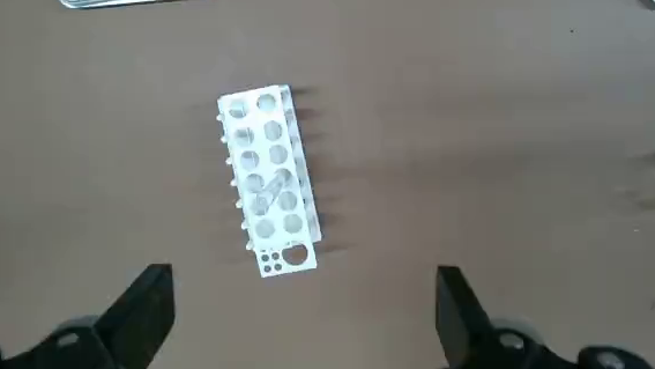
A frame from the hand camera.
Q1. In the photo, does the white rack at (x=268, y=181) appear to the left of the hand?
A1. Yes

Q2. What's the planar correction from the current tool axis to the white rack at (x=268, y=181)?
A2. Left 7.2 centimetres and down 6.0 centimetres

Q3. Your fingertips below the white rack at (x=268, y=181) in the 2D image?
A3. Yes

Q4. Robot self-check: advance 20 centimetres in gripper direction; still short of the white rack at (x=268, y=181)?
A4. Yes

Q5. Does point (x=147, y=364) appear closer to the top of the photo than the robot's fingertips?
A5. No

